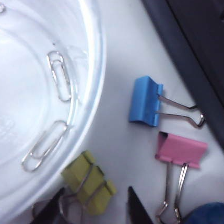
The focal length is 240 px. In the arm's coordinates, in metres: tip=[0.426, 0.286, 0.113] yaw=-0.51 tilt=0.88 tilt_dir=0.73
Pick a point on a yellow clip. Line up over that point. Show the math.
Yellow clip: pixel (88, 183)
Going straight down, the gripper lands at: (89, 186)
Offset right in the picture ≈ 0.000 m
Offset up in the picture ≈ 0.002 m
Picture right, in the arm's axes = (cos(yaw), sin(yaw)) = (cos(-0.51), sin(-0.51)) = (0.873, -0.488)
Picture up, in the arm's axes = (-sin(yaw), cos(yaw)) = (0.488, 0.873)
Move = offset right × picture right + offset up × picture up = 0.000 × (0.873, -0.488) + 0.002 × (0.488, 0.873) = (0.001, 0.002) m
Goal = tip + move = (0.426, 0.286) + (0.001, 0.002) = (0.427, 0.288) m
Distance to move = √(0.001² + 0.002²) = 0.002 m
Lined up already (within 0.02 m)? 0.002 < 0.02, so yes
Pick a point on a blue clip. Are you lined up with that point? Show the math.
Blue clip: pixel (145, 107)
Going straight down, the gripper lands at: (89, 186)
Offset right in the picture ≈ 0.028 m
Offset up in the picture ≈ 0.040 m
Picture right, in the arm's axes = (cos(yaw), sin(yaw)) = (cos(-0.51), sin(-0.51)) = (0.873, -0.488)
Picture up, in the arm's axes = (-sin(yaw), cos(yaw)) = (0.488, 0.873)
Move = offset right × picture right + offset up × picture up = 0.028 × (0.873, -0.488) + 0.040 × (0.488, 0.873) = (0.044, 0.021) m
Goal = tip + move = (0.426, 0.286) + (0.044, 0.021) = (0.470, 0.307) m
Distance to move = √(0.044² + 0.021²) = 0.049 m
Lined up (within 0.02 m)? 0.049 ≥ 0.02, so no
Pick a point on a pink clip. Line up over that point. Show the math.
Pink clip: pixel (181, 151)
Going straight down, the gripper lands at: (89, 186)
Offset right in the picture ≈ 0.051 m
Offset up in the picture ≈ 0.017 m
Picture right, in the arm's axes = (cos(yaw), sin(yaw)) = (cos(-0.51), sin(-0.51)) = (0.873, -0.488)
Picture up, in the arm's axes = (-sin(yaw), cos(yaw)) = (0.488, 0.873)
Move = offset right × picture right + offset up × picture up = 0.051 × (0.873, -0.488) + 0.017 × (0.488, 0.873) = (0.053, -0.010) m
Goal = tip + move = (0.426, 0.286) + (0.053, -0.010) = (0.479, 0.276) m
Distance to move = √(0.053² + (-0.010)²) = 0.054 m
Lined up already (within 0.02 m)? 0.054 ≥ 0.02, so no
